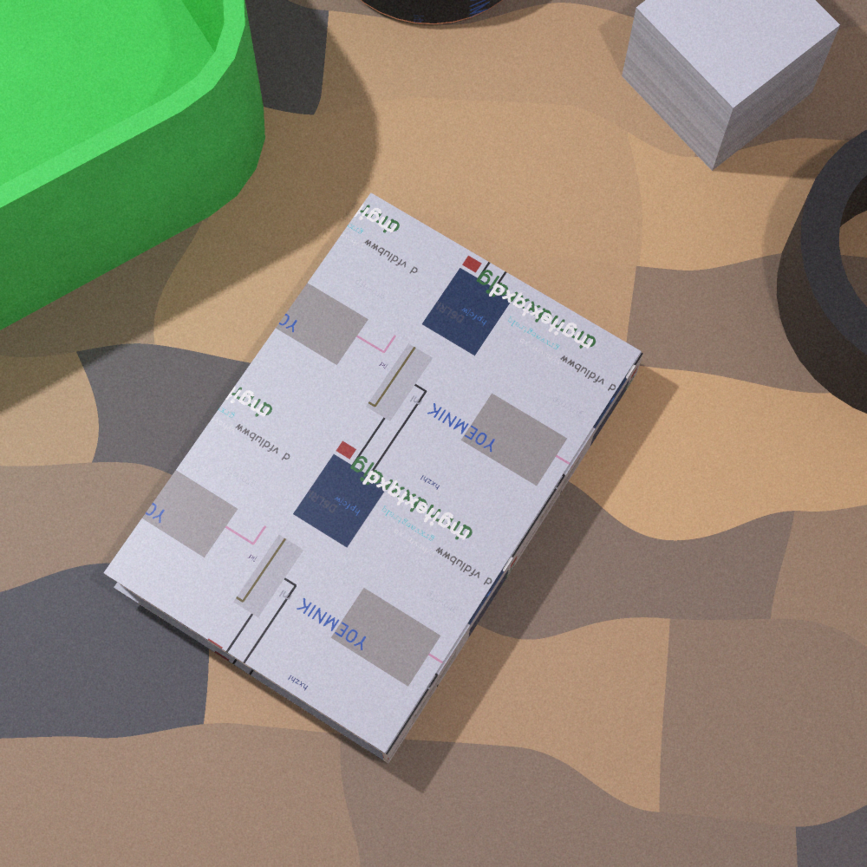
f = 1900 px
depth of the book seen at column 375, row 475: 26.4 in
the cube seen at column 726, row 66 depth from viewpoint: 27.1 in
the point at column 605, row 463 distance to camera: 27.5 in
